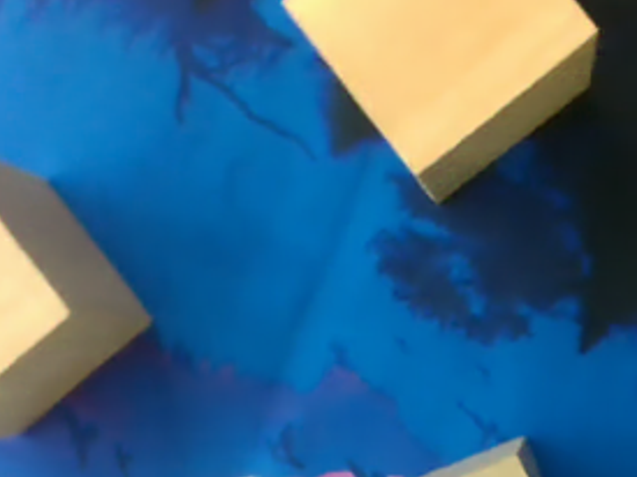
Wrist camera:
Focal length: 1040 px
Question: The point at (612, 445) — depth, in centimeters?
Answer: 30.5 centimeters

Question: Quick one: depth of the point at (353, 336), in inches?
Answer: 12.8 inches

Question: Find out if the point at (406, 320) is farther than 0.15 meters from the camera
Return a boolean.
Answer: true

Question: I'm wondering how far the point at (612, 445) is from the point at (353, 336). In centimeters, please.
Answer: 8.6 centimeters

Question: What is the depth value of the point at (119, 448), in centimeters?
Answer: 33.7 centimeters

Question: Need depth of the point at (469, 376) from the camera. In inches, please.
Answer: 12.4 inches

